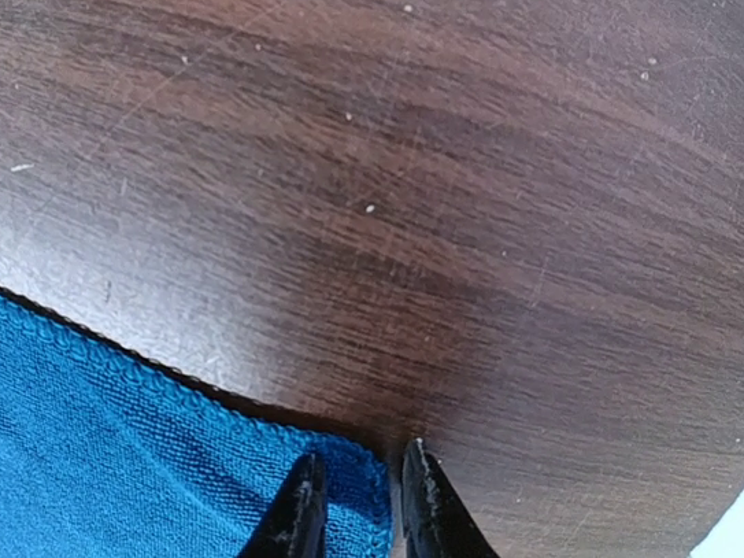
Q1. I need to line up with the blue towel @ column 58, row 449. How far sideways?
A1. 79 mm left

